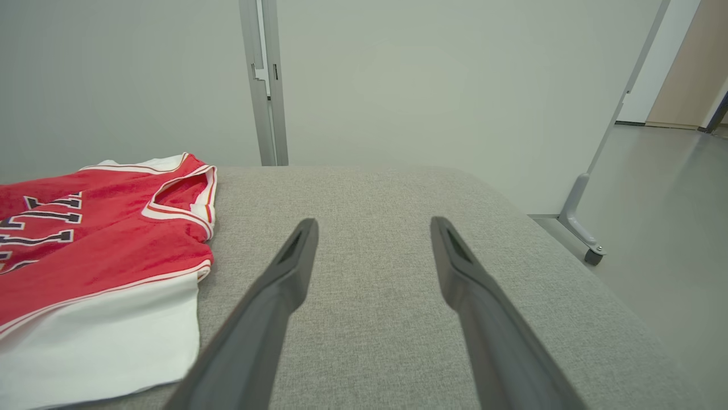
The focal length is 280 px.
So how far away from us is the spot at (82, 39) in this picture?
Close to 581 mm.

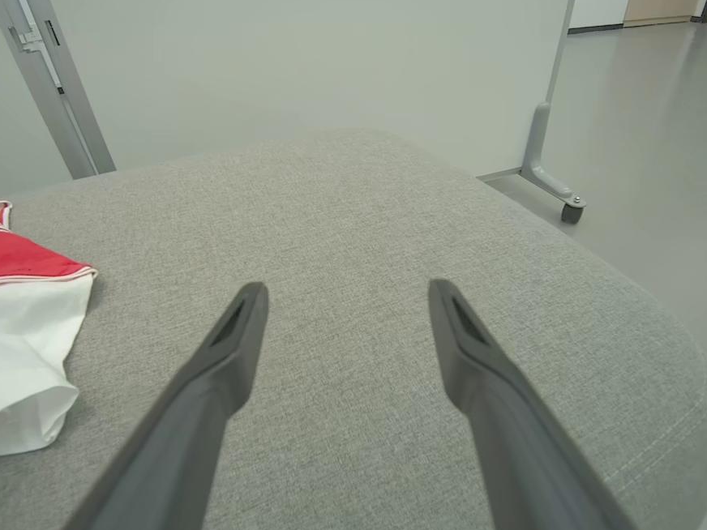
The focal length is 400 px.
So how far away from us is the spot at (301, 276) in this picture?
Close to 273 mm.

